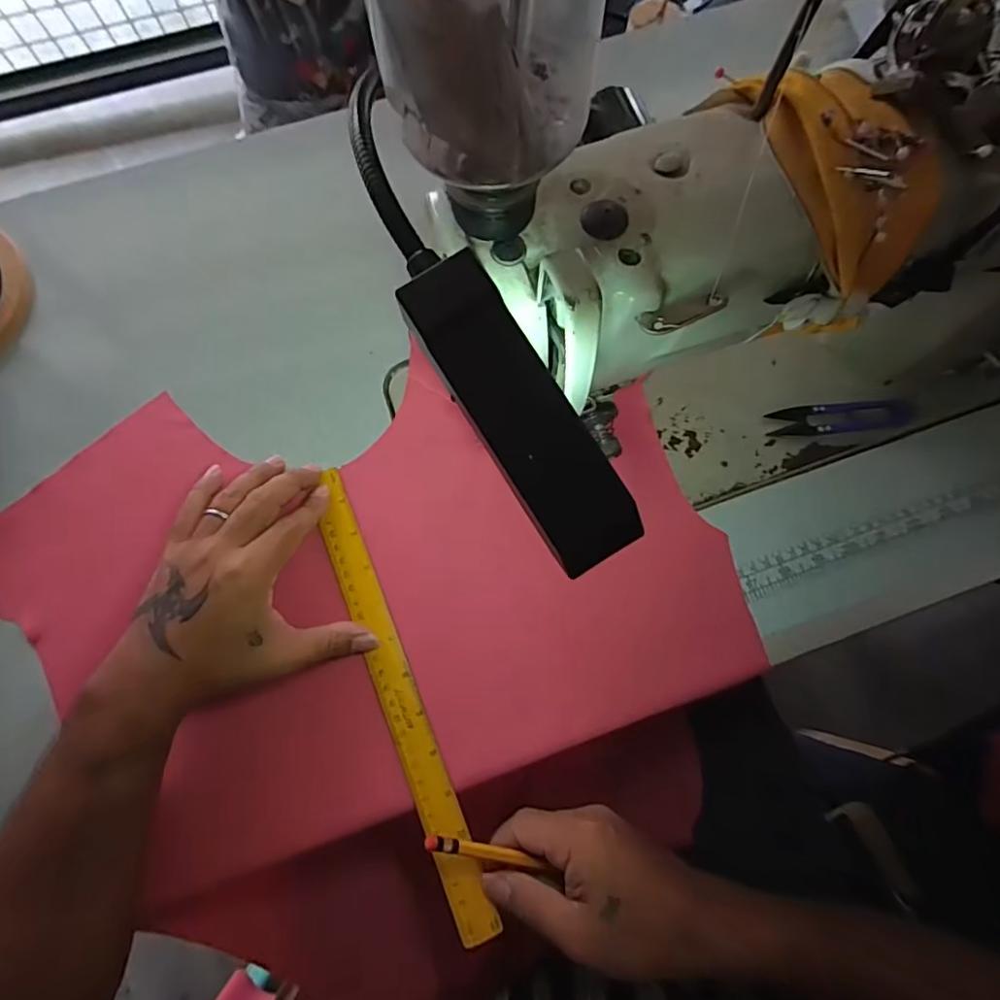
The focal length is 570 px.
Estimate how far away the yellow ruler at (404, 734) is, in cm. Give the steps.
Opposite edges: (324, 473), (487, 943)
True span ≈ 32.1 cm
Span in the image = √((487 - 324)² + (943 - 473)²) = 497 px
Depth = focal length · true span / span in the image = 570 · 32.1 / 497 = 36.8 cm
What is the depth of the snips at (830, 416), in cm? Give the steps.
Opposite edges: (766, 420), (914, 407)
True span ≈ 10.8 cm
Span in the image = √((914 - 766)² + (420 - 407)²) = 149 px
Depth = focal length · true span / span in the image = 570 · 10.8 / 149 = 41.3 cm
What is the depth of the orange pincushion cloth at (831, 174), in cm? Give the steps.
Opposite edges: (728, 80), (854, 323)
True span ≈ 11.2 cm
Span in the image = √((854 - 728)² + (323 - 80)²) = 274 px
Depth = focal length · true span / span in the image = 570 · 11.2 / 274 = 23.3 cm
